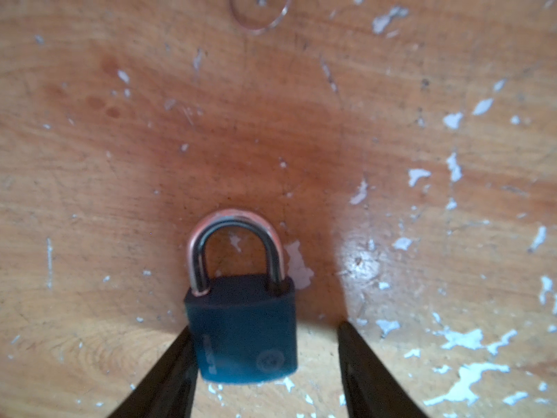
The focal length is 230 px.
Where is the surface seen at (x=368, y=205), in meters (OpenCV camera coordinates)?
(0.030, -0.001, 0.080)

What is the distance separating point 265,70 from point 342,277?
7.1 centimetres

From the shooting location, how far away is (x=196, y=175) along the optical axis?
74 mm

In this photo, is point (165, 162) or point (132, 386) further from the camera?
point (132, 386)

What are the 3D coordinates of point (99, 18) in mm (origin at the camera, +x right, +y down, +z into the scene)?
(-48, -47, 58)

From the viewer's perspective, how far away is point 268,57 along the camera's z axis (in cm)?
6.3

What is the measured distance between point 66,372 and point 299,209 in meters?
0.129

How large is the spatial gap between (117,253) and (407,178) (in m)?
0.104

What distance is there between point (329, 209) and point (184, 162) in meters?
0.049

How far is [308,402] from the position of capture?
0.115 meters

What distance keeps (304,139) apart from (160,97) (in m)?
0.044

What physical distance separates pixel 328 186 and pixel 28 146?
0.316ft

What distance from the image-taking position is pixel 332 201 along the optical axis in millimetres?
79

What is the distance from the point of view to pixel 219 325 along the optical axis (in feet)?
0.257

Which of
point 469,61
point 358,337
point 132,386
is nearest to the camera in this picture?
point 469,61

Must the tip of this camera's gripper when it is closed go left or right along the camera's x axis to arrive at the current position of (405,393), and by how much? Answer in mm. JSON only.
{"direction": "right", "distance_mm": 39}

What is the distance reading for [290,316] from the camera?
8.2cm

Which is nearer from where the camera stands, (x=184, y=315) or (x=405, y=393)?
(x=405, y=393)

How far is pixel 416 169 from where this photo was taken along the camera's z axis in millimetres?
76

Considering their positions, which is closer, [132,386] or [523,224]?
[523,224]

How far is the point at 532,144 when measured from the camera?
74 mm

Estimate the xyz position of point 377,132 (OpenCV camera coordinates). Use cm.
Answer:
(3.0, -2.1, 7.1)

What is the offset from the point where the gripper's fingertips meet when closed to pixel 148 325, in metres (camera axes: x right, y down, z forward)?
(-0.049, -0.002, 0.001)

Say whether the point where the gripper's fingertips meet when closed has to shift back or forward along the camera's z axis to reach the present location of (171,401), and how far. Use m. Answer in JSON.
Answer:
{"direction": "back", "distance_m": 0.026}

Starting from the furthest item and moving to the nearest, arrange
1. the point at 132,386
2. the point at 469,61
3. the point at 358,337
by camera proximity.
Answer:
the point at 132,386 → the point at 358,337 → the point at 469,61

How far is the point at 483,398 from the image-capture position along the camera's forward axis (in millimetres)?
115

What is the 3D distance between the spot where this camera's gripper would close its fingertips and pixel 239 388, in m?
0.036
